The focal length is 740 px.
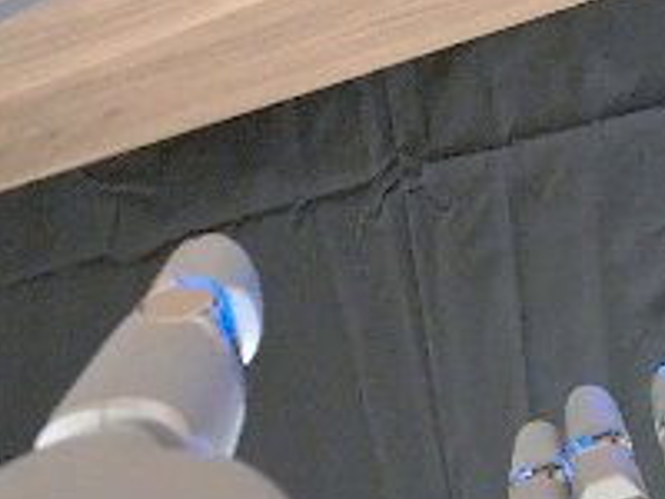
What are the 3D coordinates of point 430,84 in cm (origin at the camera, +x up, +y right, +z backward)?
(14.3, 10.2, -76.4)

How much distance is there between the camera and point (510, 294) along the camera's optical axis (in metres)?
0.744

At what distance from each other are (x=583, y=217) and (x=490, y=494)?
0.286 meters

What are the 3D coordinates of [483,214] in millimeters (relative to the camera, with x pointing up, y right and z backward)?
(29, 156, -750)

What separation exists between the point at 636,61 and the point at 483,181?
17.0 centimetres

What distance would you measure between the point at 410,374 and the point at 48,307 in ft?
1.731

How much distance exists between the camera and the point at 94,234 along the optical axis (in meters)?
0.993

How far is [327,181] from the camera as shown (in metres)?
0.829

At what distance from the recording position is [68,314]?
3.398ft

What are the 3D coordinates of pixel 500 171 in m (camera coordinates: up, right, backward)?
(0.067, 0.169, -0.740)

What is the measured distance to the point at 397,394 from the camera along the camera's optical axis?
0.811 m

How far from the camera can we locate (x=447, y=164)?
0.765 m

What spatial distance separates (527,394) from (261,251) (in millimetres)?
340

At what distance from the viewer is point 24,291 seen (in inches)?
41.95

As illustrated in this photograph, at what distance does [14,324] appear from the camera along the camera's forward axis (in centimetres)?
108.3

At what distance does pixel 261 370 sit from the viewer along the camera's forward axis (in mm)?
897
